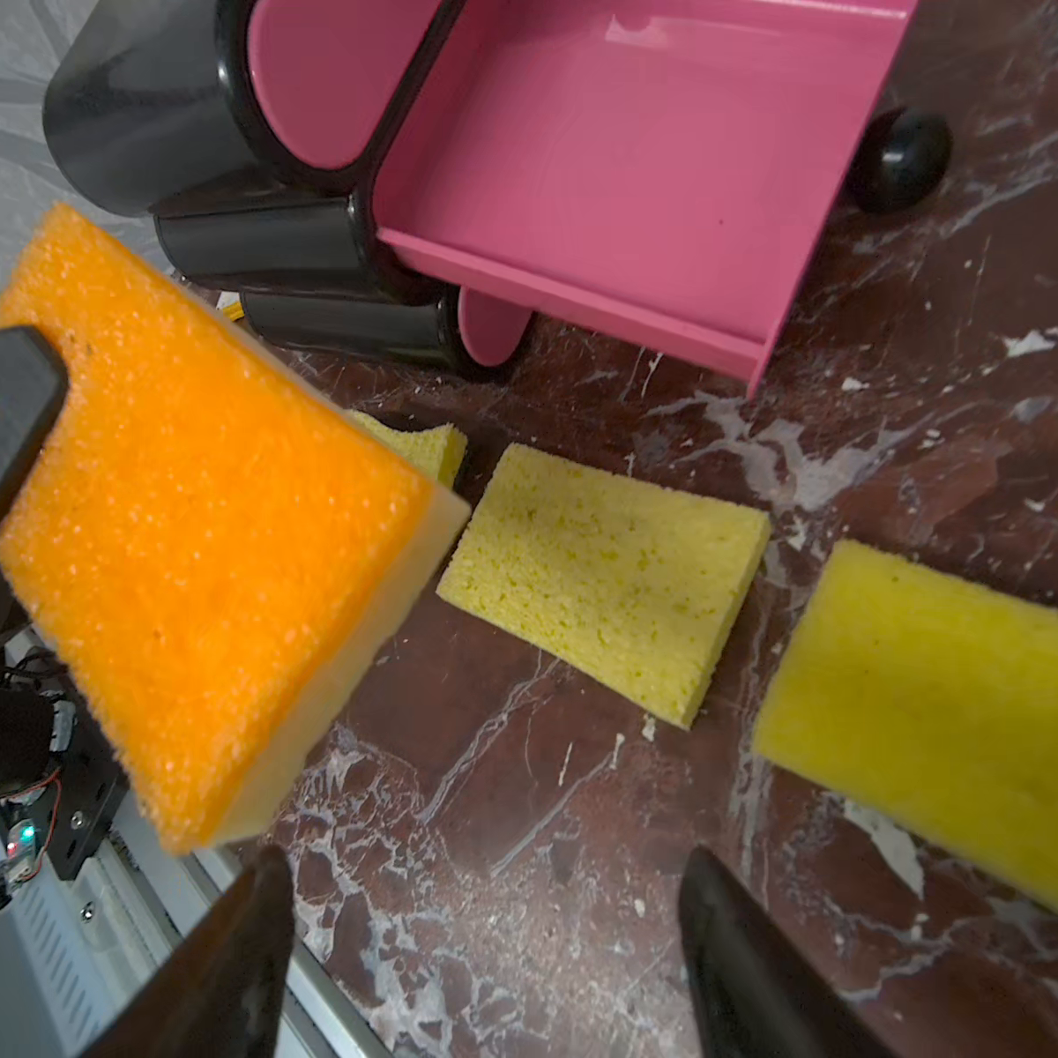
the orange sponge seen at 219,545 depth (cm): 10.3
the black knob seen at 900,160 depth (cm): 19.5
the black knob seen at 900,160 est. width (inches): 1.1
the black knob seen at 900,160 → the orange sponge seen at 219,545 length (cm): 23.6
